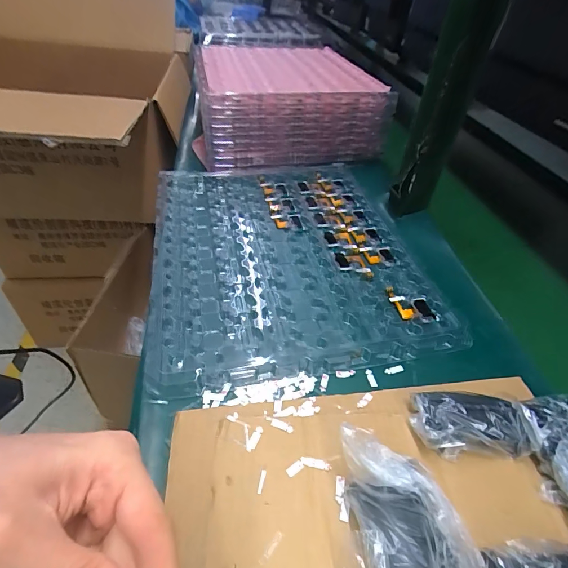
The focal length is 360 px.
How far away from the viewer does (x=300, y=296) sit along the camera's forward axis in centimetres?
38.9

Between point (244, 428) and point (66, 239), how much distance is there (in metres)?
0.858

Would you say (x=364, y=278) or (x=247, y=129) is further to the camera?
(x=247, y=129)

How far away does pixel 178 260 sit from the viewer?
1.360 feet

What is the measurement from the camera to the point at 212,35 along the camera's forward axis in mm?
1280

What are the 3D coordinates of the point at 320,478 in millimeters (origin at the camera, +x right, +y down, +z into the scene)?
(25, 135, 249)

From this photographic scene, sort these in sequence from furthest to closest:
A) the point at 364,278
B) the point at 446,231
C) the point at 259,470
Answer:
the point at 446,231 → the point at 364,278 → the point at 259,470

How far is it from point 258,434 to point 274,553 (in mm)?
74

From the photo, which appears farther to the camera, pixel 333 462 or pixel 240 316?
pixel 240 316

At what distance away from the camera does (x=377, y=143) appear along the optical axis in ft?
2.029

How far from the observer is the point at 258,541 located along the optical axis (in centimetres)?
21.9

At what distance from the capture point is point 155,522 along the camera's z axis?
156 millimetres

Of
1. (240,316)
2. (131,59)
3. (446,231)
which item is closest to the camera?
(240,316)

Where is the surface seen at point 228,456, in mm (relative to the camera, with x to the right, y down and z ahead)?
(-40, 124, 258)

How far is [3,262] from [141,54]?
0.626m

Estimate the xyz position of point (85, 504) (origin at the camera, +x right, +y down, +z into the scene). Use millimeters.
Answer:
(-89, 99, 161)

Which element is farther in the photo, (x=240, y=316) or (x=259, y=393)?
(x=240, y=316)

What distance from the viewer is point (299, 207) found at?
0.512 metres

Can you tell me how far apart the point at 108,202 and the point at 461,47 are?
66.7 cm

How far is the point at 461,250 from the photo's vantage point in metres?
0.495

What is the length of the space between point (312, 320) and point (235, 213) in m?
0.206

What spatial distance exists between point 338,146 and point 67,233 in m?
0.709

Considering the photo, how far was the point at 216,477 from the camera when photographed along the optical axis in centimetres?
24.9
